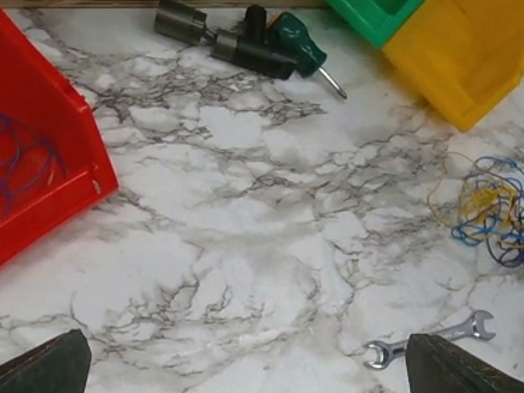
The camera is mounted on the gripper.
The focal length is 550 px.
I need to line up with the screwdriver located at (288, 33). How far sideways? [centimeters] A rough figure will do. right 2 centimetres
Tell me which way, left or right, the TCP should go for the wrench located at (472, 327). right
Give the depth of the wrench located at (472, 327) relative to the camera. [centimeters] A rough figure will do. 52 centimetres
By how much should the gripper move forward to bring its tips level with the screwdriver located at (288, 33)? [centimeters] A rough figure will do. 40 centimetres
